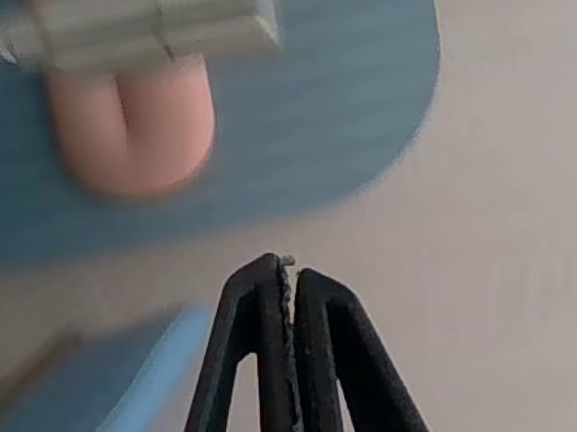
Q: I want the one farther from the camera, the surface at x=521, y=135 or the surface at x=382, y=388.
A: the surface at x=521, y=135
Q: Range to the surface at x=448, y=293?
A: approximately 108.8 cm
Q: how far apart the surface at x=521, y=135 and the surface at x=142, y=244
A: approximately 49.4 cm
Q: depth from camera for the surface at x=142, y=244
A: approximately 113.1 cm
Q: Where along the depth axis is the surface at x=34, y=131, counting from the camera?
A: approximately 111.4 cm
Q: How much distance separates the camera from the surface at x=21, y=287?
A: approximately 117.1 cm
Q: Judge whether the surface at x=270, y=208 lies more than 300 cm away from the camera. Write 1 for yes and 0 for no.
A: 0
